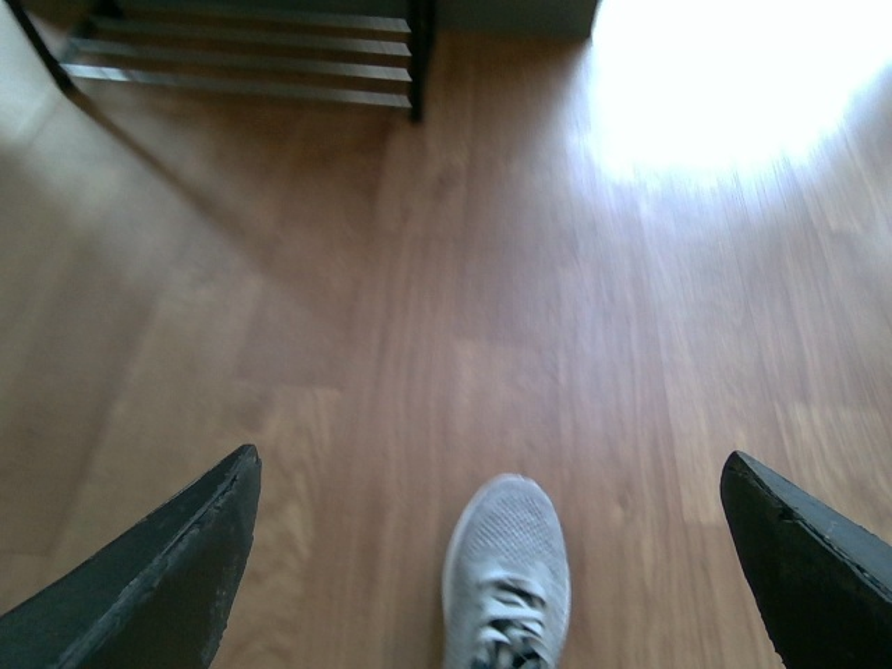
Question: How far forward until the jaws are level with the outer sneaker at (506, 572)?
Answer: 231 mm

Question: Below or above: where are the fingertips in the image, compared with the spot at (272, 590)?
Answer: above

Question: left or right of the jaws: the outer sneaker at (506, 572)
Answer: right

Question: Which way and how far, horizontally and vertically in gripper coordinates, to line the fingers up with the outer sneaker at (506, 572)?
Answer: right by 42 mm; down by 332 mm

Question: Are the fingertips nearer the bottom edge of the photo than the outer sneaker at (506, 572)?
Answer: no

